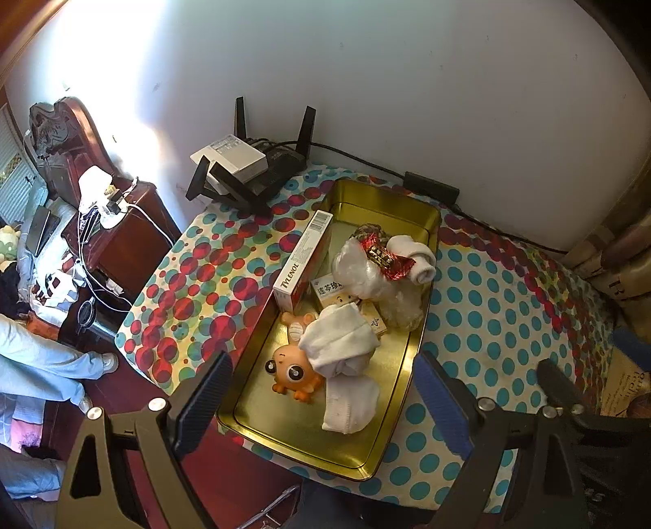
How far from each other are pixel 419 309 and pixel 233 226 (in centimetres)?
28.3

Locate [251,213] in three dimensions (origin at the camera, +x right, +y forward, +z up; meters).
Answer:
(-0.108, 0.366, 0.104)

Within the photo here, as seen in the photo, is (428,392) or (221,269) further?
(221,269)

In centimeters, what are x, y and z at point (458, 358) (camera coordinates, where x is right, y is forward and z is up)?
(16.5, 25.9, -9.4)

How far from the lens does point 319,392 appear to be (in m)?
0.243

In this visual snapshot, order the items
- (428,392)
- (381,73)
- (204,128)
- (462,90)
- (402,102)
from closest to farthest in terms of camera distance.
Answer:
1. (428,392)
2. (462,90)
3. (381,73)
4. (402,102)
5. (204,128)

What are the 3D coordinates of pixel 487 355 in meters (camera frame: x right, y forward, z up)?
(0.212, 0.258, -0.094)

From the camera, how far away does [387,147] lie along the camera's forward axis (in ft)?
1.186

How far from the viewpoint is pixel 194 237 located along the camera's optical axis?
0.347 meters

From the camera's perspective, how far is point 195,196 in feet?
1.240

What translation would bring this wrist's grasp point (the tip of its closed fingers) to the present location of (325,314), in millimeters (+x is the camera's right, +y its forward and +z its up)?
(4, 72, 7)

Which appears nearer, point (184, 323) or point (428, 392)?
point (428, 392)

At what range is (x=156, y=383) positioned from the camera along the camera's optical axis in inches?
9.51

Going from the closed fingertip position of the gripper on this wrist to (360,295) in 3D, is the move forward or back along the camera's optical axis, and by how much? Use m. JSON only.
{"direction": "forward", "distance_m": 0.113}

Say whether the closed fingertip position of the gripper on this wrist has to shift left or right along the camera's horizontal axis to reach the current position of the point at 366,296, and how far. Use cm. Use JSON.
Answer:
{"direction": "right", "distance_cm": 4.4}

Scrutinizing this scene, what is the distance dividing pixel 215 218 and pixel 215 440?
0.906 m

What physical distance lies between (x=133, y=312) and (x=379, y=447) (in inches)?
13.99

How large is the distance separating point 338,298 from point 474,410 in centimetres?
20.0

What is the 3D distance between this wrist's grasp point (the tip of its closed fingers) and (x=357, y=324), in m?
0.080

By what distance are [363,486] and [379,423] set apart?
0.076m

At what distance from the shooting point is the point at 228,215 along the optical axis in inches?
14.40

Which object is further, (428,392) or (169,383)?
(169,383)

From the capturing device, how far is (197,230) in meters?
0.354

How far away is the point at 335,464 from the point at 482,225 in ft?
1.360

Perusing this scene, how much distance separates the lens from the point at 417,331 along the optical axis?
0.804ft

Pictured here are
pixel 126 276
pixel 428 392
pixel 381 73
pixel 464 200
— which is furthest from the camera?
pixel 126 276

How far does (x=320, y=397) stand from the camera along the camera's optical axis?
0.793 feet
